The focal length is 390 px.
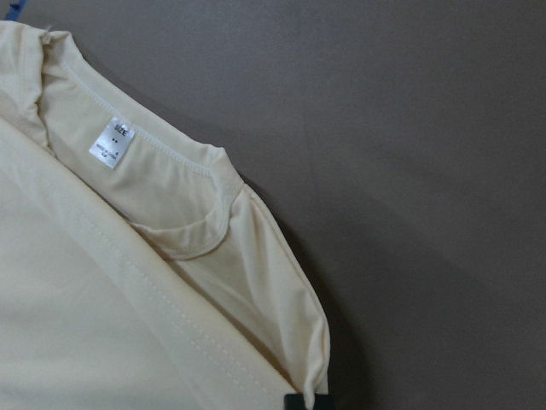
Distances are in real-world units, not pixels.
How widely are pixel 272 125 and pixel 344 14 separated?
67mm

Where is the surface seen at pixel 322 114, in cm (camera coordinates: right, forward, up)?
(2.5, 20.6, 4.6)

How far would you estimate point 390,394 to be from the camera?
19.3 cm

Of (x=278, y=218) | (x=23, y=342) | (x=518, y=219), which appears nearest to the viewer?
(x=518, y=219)

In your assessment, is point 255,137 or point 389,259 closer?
point 389,259

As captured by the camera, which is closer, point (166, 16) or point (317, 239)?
point (317, 239)

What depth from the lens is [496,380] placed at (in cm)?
18.0

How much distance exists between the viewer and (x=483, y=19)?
0.607 feet

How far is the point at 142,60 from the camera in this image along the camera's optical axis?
239 millimetres

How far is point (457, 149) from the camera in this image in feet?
0.61

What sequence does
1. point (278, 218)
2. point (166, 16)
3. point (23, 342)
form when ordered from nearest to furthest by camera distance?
point (278, 218) < point (166, 16) < point (23, 342)

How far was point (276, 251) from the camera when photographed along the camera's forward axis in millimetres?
197

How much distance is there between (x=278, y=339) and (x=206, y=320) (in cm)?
3.6

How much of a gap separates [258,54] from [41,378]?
0.24 metres

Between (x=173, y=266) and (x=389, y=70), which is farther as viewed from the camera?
(x=173, y=266)

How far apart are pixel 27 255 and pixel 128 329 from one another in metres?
0.09

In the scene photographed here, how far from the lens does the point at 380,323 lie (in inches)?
7.68

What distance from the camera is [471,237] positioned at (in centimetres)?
18.4

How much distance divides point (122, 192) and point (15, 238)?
0.294 ft

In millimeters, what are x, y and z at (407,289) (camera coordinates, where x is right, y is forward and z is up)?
(65, 192, -41)

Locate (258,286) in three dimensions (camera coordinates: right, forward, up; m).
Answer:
(-0.008, 0.203, -0.043)

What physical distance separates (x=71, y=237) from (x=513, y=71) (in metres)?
0.26

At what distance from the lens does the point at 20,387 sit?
253 mm
